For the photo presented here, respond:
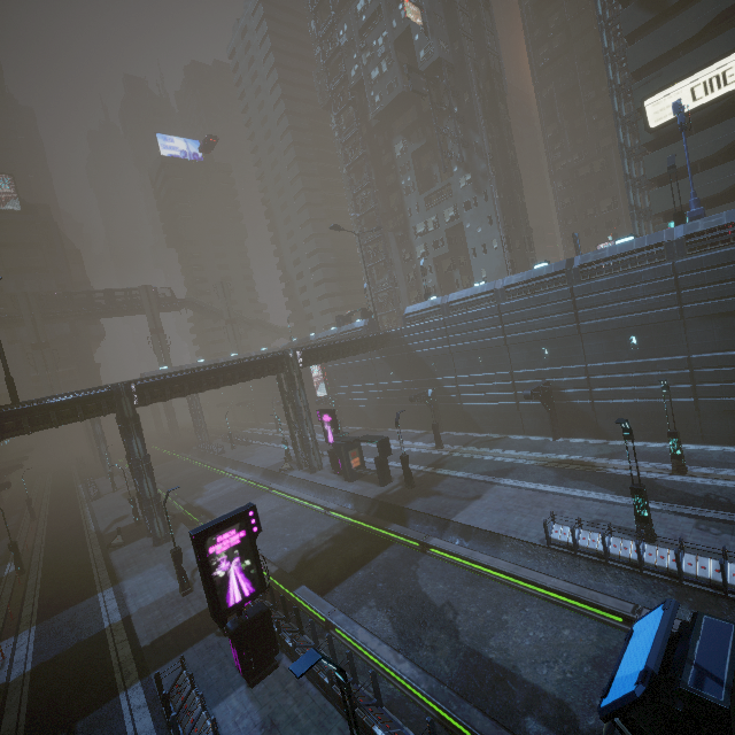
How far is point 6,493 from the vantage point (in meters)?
59.5

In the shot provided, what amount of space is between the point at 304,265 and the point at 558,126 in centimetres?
5082

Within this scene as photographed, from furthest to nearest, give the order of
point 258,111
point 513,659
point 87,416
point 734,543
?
point 258,111 > point 87,416 > point 734,543 > point 513,659

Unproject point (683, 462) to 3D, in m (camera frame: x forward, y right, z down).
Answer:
(20.77, 17.88, 5.35)

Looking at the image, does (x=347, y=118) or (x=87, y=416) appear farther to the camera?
(x=347, y=118)

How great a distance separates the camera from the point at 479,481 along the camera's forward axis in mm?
25625

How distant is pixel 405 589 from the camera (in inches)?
709

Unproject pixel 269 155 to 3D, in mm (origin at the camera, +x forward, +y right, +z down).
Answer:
(78750, -21041, -45404)

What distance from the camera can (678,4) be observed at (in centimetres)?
2870

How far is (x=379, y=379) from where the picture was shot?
151 feet

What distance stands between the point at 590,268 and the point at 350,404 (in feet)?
109

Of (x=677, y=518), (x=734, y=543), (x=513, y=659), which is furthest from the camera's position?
(x=677, y=518)

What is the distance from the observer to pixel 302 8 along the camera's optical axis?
76.1 metres

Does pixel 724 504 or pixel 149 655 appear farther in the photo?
pixel 724 504

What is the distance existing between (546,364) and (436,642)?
74.2 ft

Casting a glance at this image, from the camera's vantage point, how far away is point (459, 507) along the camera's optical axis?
74.5 ft

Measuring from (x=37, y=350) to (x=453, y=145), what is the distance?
2661 inches

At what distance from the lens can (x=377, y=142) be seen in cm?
5634

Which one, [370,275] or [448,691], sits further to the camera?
[370,275]

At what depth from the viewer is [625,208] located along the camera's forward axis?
2183 inches

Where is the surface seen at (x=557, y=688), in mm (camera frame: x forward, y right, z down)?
(11867, 6138, 10365)

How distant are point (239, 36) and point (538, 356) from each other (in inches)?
3682

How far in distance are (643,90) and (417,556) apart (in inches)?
1609
